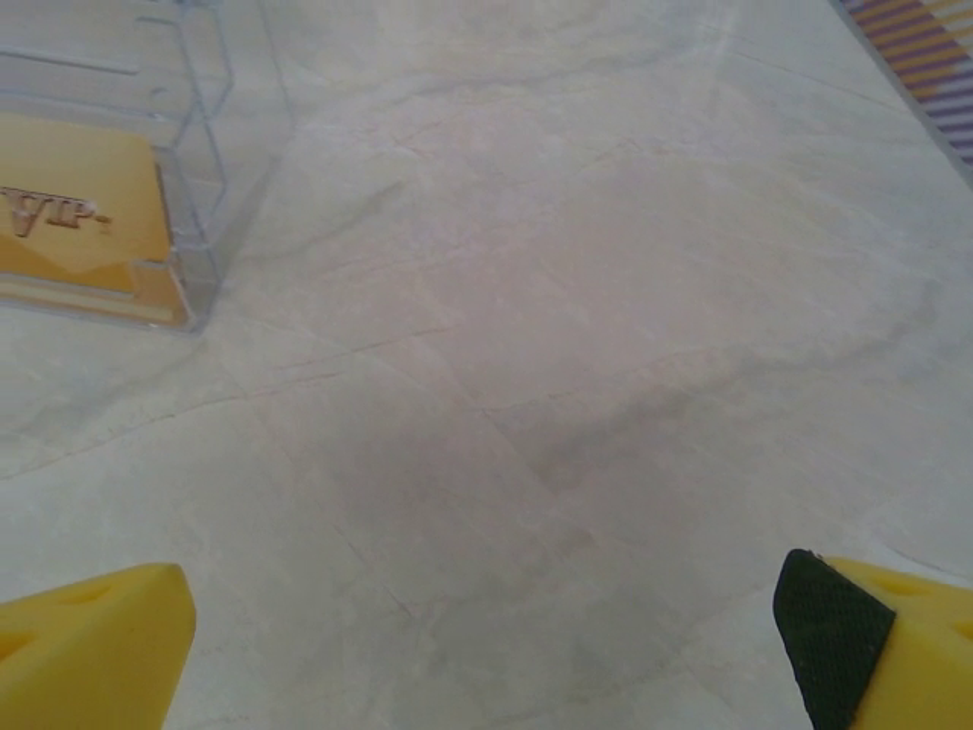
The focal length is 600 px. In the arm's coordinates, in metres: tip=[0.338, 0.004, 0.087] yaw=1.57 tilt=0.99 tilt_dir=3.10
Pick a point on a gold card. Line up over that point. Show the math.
Gold card: pixel (85, 247)
Where the gripper would land: (473, 641)
Offset right in the image ≈ -0.119 m
Offset up in the image ≈ 0.106 m
Image right, in the arm's axes = (cos(yaw), sin(yaw)) = (cos(1.57), sin(1.57)) = (0.001, 1.000)
Image up, in the arm's axes = (-sin(yaw), cos(yaw)) = (-1.000, 0.001)
Move = offset right · image right + offset up · image up = -0.119 · (0.001, 1.000) + 0.106 · (-1.000, 0.001) = (-0.106, -0.119) m
Target = tip + move = (0.338, 0.004) + (-0.106, -0.119) = (0.232, -0.115) m
Length of the move = √((-0.106)² + (-0.119)²) = 0.159 m
Lined up before the move (within 0.02 m)? 0.159 ≥ 0.02, so no
